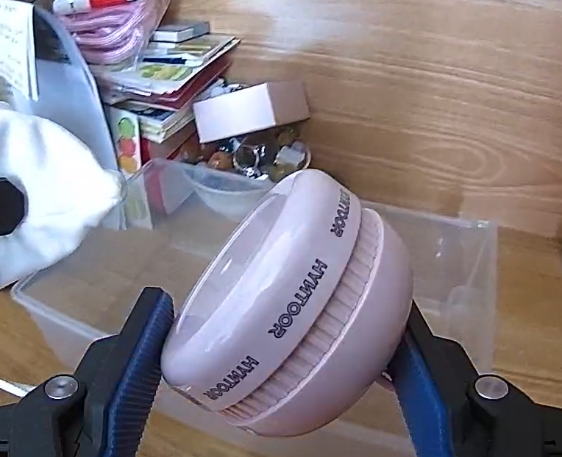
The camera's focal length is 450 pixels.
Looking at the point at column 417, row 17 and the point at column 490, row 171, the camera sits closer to the point at column 417, row 17.
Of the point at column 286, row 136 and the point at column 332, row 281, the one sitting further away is the point at column 286, row 136.
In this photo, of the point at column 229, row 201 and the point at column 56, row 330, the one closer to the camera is the point at column 56, row 330.
